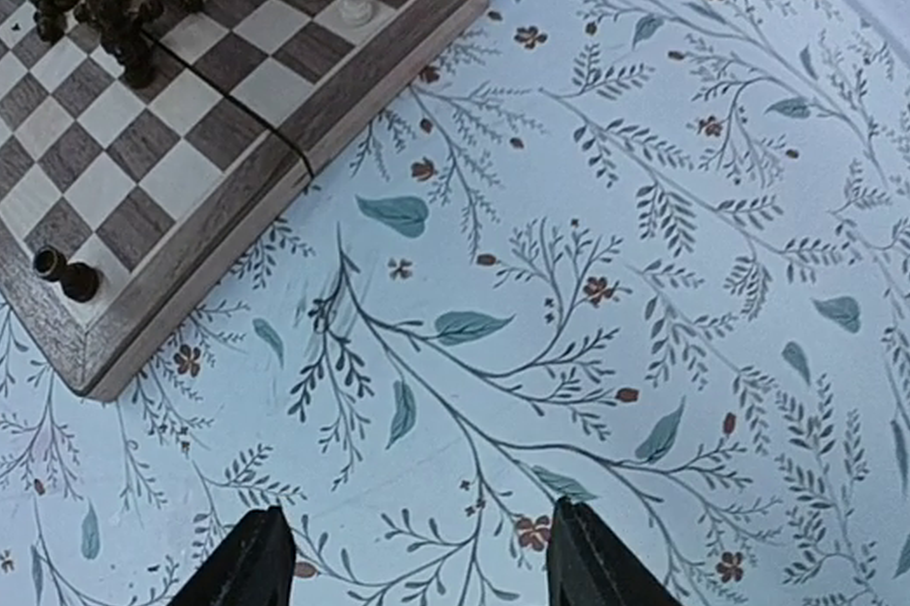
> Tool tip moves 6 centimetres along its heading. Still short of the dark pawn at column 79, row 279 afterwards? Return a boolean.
True
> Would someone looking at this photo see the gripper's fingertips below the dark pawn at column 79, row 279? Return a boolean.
True.
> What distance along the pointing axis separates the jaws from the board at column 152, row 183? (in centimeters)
17.4 centimetres.
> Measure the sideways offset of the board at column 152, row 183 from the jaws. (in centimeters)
Left by 11.6 centimetres.
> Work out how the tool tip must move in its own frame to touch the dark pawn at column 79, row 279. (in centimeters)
Left by 13.9 centimetres, then down by 2.7 centimetres, then forward by 13.2 centimetres.
